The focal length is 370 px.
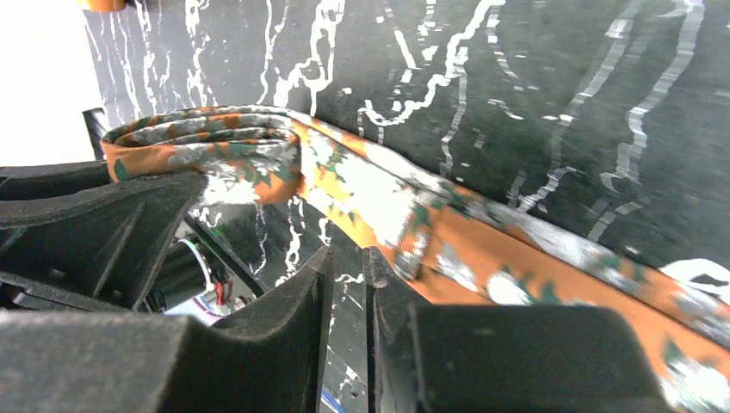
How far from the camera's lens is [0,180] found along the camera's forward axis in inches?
6.32

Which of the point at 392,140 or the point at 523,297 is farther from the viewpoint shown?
the point at 392,140

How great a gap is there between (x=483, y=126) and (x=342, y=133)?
2.97 inches

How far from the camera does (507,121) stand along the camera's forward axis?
14.6 centimetres

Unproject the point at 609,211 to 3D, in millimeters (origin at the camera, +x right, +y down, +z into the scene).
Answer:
(88, 0, 133)

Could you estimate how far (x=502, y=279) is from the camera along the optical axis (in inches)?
6.12

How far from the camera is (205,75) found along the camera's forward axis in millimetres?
283

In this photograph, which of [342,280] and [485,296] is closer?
[485,296]

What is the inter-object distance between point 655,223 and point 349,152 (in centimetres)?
13.2

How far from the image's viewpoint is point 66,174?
6.92 inches

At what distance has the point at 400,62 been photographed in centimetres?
16.8

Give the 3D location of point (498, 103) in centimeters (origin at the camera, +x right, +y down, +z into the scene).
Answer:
(5.2, -4.2, 14.5)

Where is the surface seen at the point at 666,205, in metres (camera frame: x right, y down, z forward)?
(0.098, -0.002, 0.121)

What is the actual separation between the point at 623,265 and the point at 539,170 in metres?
0.045

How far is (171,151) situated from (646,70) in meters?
0.195

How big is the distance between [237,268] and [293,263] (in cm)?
10.8

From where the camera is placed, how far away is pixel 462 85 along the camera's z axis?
0.152 metres

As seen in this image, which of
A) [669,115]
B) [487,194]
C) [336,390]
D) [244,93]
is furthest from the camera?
[336,390]

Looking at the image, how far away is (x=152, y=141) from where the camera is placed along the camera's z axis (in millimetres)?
197

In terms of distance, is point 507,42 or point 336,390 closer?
point 507,42

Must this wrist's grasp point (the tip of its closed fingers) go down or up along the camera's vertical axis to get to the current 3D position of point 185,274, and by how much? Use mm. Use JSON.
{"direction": "down", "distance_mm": 47}

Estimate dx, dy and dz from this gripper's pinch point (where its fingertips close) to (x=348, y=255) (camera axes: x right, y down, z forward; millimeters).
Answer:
(-4, 12, 95)

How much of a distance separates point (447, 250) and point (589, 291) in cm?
5.7

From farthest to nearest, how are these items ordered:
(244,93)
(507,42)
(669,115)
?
(244,93) → (507,42) → (669,115)

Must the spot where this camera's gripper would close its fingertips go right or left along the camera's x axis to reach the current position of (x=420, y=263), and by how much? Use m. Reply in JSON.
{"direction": "right", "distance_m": 0.034}

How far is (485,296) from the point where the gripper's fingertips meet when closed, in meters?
0.065

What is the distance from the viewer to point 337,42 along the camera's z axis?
0.615 feet
